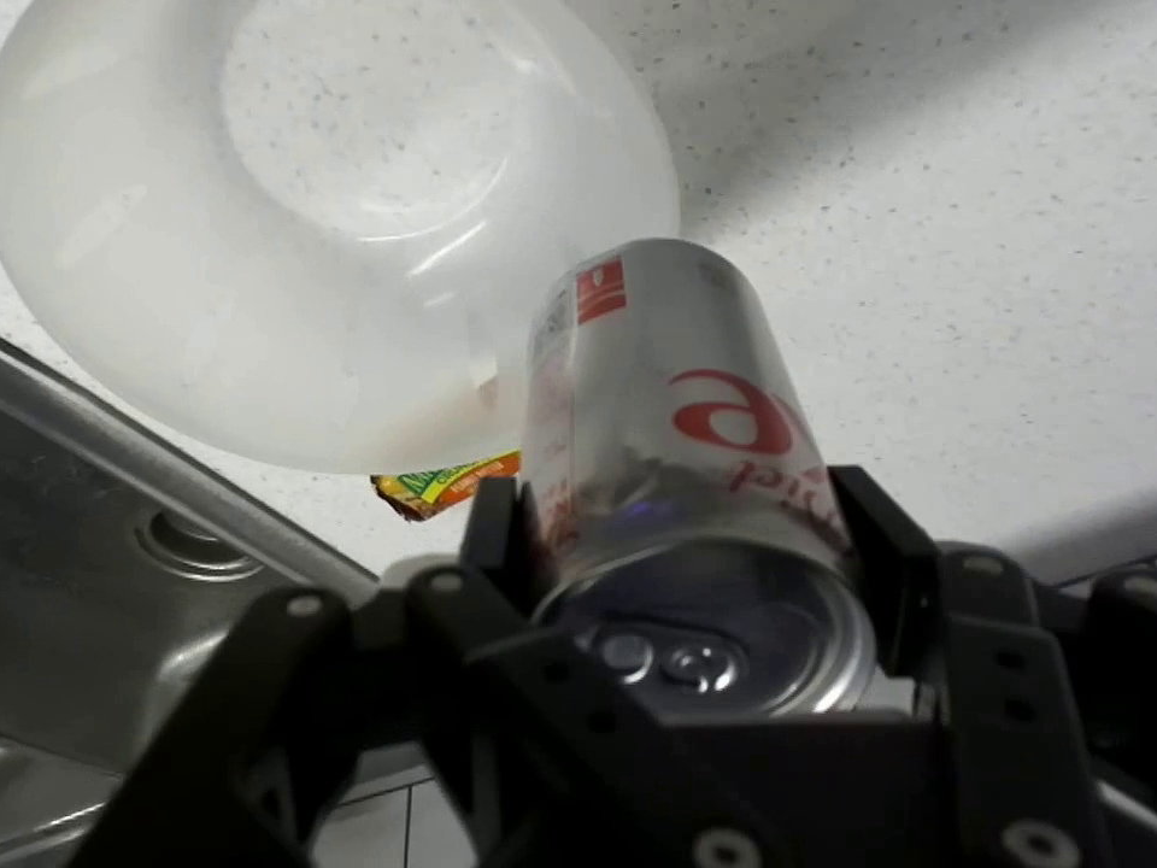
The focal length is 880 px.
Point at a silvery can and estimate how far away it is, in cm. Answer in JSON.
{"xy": [668, 386], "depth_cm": 14.9}
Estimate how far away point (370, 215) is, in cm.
35.1
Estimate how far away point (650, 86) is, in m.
0.316
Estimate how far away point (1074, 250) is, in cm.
37.6
